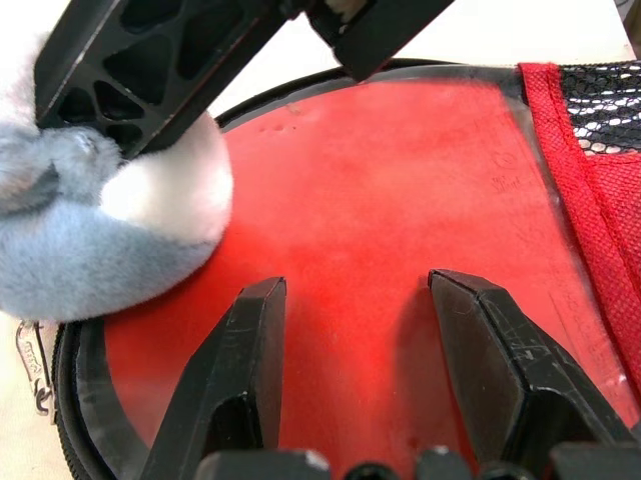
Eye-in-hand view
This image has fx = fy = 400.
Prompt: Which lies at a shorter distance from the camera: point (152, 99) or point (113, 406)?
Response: point (152, 99)

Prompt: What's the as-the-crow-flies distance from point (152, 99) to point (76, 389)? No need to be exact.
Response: 0.09 meters

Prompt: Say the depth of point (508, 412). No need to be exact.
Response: 0.06 meters

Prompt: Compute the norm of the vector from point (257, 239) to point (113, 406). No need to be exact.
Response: 0.06 meters

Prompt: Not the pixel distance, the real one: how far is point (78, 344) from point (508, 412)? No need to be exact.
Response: 0.12 meters

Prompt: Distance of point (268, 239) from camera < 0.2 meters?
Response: yes

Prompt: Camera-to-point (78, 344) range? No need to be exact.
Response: 0.12 meters

